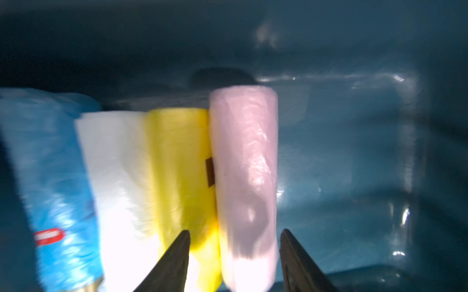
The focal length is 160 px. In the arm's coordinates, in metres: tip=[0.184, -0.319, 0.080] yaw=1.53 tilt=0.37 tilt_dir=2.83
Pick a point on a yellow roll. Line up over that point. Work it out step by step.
Yellow roll: pixel (180, 164)
Going straight down, the gripper lands at: (232, 230)
Error right in the picture ≈ -0.032 m
Error up in the picture ≈ 0.039 m
Picture right, in the arm's axes = (cos(yaw), sin(yaw)) = (cos(1.53), sin(1.53)) = (0.041, 0.999)
Picture up, in the arm's axes = (-sin(yaw), cos(yaw)) = (-0.999, 0.041)
Move = error right × picture right + error up × picture up = -0.032 × (0.041, 0.999) + 0.039 × (-0.999, 0.041) = (-0.040, -0.030) m
New position = tip + move = (0.184, -0.319) + (-0.040, -0.030) = (0.144, -0.349) m
Distance to move = √((-0.040)² + (-0.030)²) = 0.050 m
Lined up already (within 0.02 m)? 0.050 ≥ 0.02, so no
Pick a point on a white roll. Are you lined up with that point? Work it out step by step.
White roll: pixel (114, 177)
Going straight down, the gripper lands at: (232, 230)
Error right in the picture ≈ -0.071 m
Error up in the picture ≈ 0.032 m
Picture right, in the arm's axes = (cos(yaw), sin(yaw)) = (cos(1.53), sin(1.53)) = (0.041, 0.999)
Picture up, in the arm's axes = (-sin(yaw), cos(yaw)) = (-0.999, 0.041)
Move = error right × picture right + error up × picture up = -0.071 × (0.041, 0.999) + 0.032 × (-0.999, 0.041) = (-0.035, -0.070) m
New position = tip + move = (0.184, -0.319) + (-0.035, -0.070) = (0.149, -0.389) m
Distance to move = √((-0.035)² + (-0.070)²) = 0.078 m
Lined up (within 0.02 m)? 0.078 ≥ 0.02, so no
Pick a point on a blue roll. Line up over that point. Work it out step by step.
Blue roll: pixel (50, 177)
Going straight down, the gripper lands at: (232, 230)
Error right in the picture ≈ -0.106 m
Error up in the picture ≈ 0.033 m
Picture right, in the arm's axes = (cos(yaw), sin(yaw)) = (cos(1.53), sin(1.53)) = (0.041, 0.999)
Picture up, in the arm's axes = (-sin(yaw), cos(yaw)) = (-0.999, 0.041)
Move = error right × picture right + error up × picture up = -0.106 × (0.041, 0.999) + 0.033 × (-0.999, 0.041) = (-0.037, -0.105) m
New position = tip + move = (0.184, -0.319) + (-0.037, -0.105) = (0.147, -0.424) m
Distance to move = √((-0.037)² + (-0.105)²) = 0.111 m
Lined up already (within 0.02 m)? 0.111 ≥ 0.02, so no
